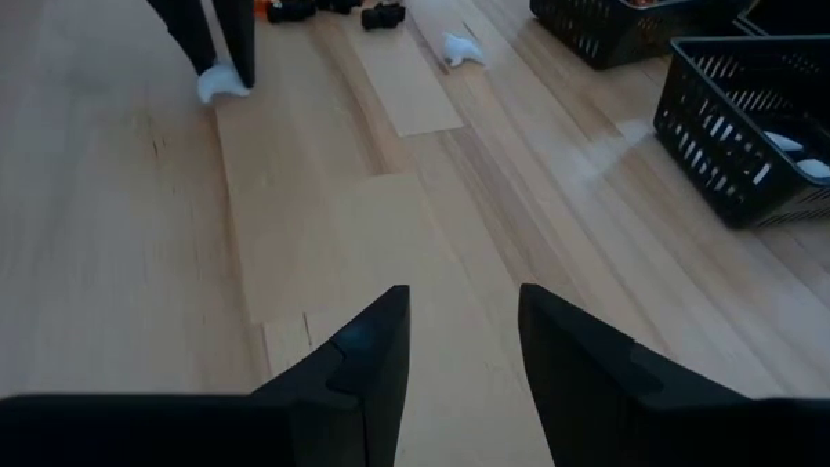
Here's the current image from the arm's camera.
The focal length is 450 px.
1. How far is the black bin at 758,91 from where the fingertips are? Give it in cm.
roughly 30.2 cm
